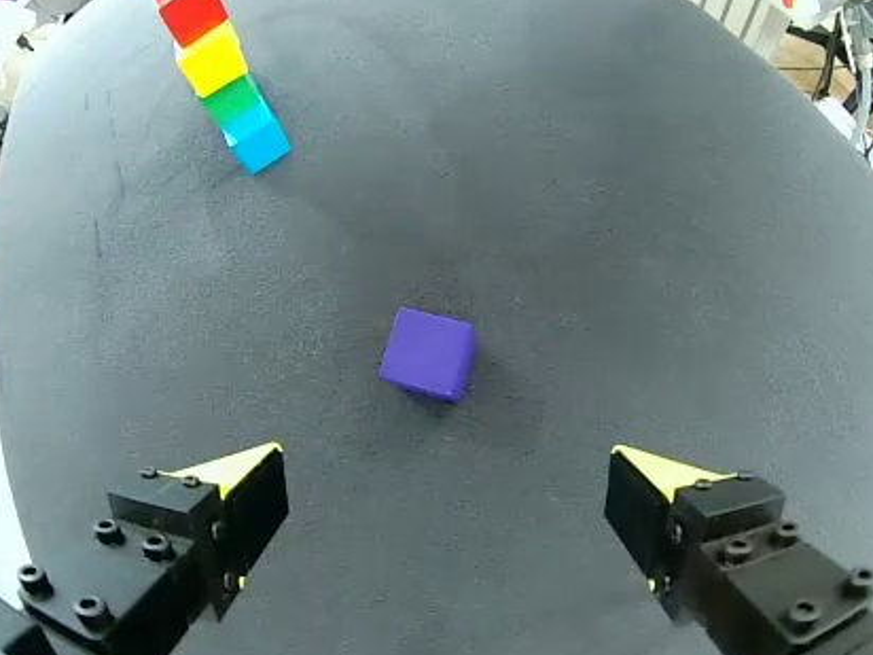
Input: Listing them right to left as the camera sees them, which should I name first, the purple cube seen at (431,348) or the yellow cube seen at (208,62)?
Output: the purple cube
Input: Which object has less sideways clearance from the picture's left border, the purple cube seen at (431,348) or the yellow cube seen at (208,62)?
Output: the yellow cube
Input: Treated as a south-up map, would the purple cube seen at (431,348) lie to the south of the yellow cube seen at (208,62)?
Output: no
